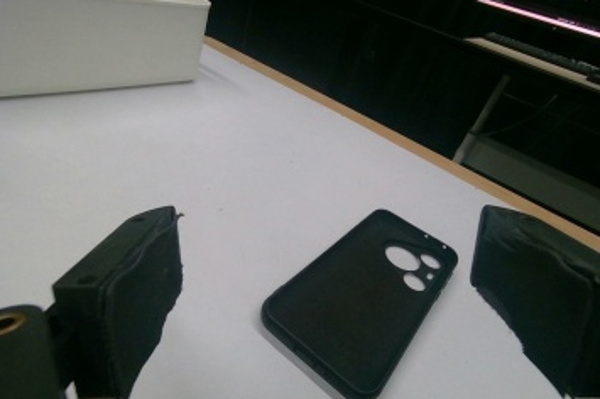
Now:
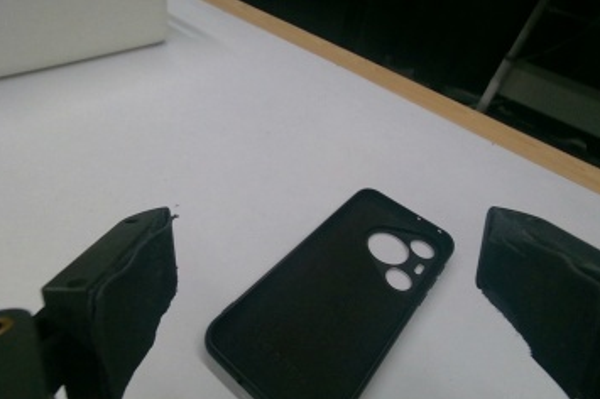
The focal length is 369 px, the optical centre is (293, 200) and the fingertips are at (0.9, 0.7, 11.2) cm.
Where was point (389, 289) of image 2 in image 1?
[407, 289]
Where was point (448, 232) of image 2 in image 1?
[452, 247]
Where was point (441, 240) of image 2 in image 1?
[446, 254]
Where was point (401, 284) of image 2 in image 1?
[417, 286]
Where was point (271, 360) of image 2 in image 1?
[319, 334]
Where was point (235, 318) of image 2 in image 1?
[284, 299]
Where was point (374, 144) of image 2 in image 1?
[380, 177]
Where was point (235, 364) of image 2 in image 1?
[292, 332]
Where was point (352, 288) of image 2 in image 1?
[377, 285]
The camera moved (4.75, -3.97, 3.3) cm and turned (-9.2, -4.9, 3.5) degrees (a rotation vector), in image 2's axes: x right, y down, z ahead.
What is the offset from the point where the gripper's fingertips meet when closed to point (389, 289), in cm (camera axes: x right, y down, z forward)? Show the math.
In image 1: (407, 289)
Lens distortion: small
Corrected for the turn = (407, 289) rotated by (9.2, 4.9, -3.5) degrees = (443, 222)
Disparity in y = 222 − 289 = -67 px
Pixels from centre = 222 − 200 = 22 px
Depth = (focal length × move down − pixels from centre × move ahead) / disparity = (369 × (-3.97) − 22 × 3.3) / (-67) = (-1464.93 − 72.6) / (-67) = -1537.53 / (-67) = 22.9 cm
Right of the camera = (x − centre x) × depth / focal length = (389 − 293) × 22.9 / 369 = 6.0 cm
Down from the camera = (y − centre y) × depth / focal length = (289 − 200) × 22.9 / 369 = 5.5 cm
From the fingertips = (right, down, depth) − fingertips = (6.0, 5.5, 22.9) − (0.9, 0.7, 11.2) = (5.1, 4.8, 11.7) cm
Between the fingers? no
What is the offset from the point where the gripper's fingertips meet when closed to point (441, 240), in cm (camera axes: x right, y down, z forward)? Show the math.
In image 1: (446, 254)
Lens distortion: small
Corrected for the turn = (446, 254) rotated by (9.2, 4.9, -3.5) degrees = (484, 185)
Disparity in y = 185 − 240 = -55 px
Pixels from centre = 185 − 200 = -15 px
Depth = (focal length × move down − pixels from centre × move ahead) / disparity = (369 × (-3.97) − (-15) × 3.3) / (-55) = (-1464.93 − (-49.5)) / (-55) = -1415.43 / (-55) = 25.7 cm
Right of the camera ≈ 10.4 cm
Down from the camera ≈ 2.7 cm
From the fingertips = (right, down, depth) − fingertips = (10.4, 2.7, 25.7) − (0.9, 0.7, 11.2) = (9.5, 2.0, 14.5) cm
Between the fingers? no
